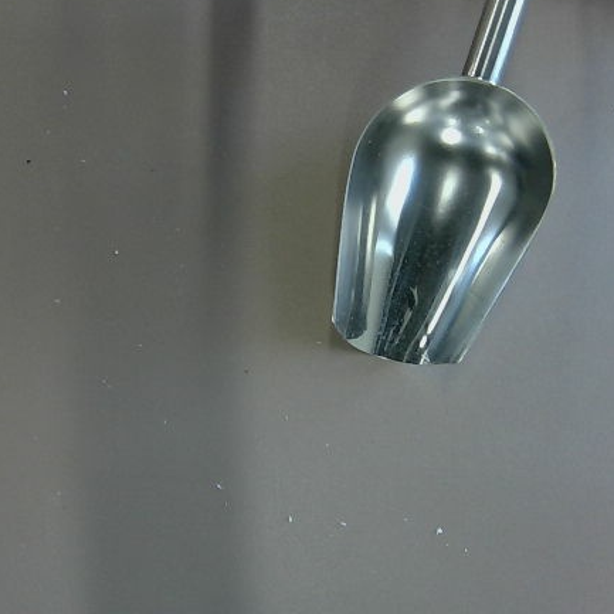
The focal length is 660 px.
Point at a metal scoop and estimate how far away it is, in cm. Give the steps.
Location: (443, 231)
Edge pixels: (380, 112), (554, 181)
Size in pixels = sqrt((554 - 380)**2 + (181 - 112)**2) = 187 px
True size ~ 8.9 cm
Distance = focal length * true size / size in pixels = 660 * 8.9 / 187 = 31.4 cm
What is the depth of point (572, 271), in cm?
35.1
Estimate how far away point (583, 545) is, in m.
0.350
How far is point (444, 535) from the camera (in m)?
0.353
